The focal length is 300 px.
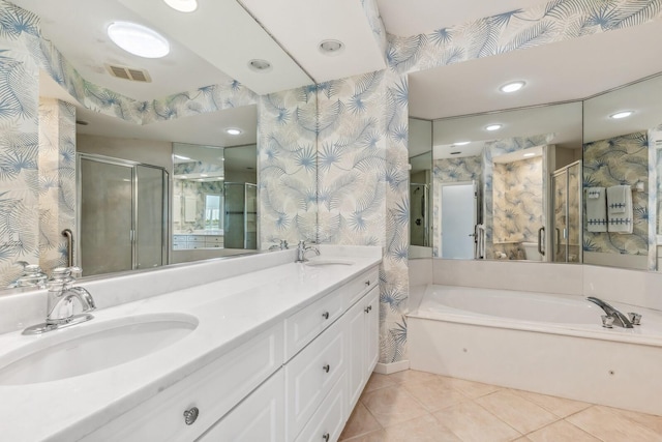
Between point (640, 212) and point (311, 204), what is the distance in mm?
2525

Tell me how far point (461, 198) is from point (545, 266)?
0.94 m

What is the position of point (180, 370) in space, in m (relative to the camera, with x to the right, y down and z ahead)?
(-0.26, 0.26, 0.53)

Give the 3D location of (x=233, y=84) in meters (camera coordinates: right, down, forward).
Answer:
(-0.51, -0.72, 1.59)

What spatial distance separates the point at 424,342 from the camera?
220 cm

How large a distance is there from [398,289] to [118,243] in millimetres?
1762

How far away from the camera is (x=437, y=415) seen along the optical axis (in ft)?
5.63

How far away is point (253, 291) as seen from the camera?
3.79 feet

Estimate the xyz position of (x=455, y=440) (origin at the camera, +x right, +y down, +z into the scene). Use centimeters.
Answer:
(63, 110, 152)

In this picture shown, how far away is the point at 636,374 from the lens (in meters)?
1.71

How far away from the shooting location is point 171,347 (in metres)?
0.61

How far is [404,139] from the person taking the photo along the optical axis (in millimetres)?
2230

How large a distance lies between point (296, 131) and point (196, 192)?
1126mm

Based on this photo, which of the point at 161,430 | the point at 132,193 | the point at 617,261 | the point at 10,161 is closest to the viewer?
the point at 161,430

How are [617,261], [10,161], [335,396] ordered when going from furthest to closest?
[617,261], [335,396], [10,161]

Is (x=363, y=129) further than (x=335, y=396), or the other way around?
(x=363, y=129)

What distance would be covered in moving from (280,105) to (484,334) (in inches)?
81.9

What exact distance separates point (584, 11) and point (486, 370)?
2.29m

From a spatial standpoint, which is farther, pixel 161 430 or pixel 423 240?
pixel 423 240

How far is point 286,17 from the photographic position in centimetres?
164

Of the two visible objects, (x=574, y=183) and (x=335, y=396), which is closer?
(x=335, y=396)

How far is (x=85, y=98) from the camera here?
922 millimetres

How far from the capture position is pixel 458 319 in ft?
6.91
